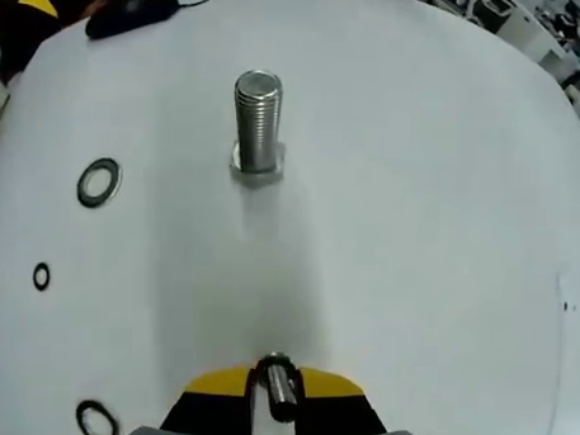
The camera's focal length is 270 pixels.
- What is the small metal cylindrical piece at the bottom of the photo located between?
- The yellow and black gripper fingers
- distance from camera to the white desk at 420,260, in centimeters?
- 15.0 centimeters.
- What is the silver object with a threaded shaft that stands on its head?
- A metal bolt
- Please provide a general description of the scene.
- The photo shows a white work surface seen from above a gripper with yellow and black fingers. A metal bolt stands upright on the surface, and several ring-shaped parts lie to its left. A dark object is near the upper left edge, and assorted clutter is visible in the upper right corner.
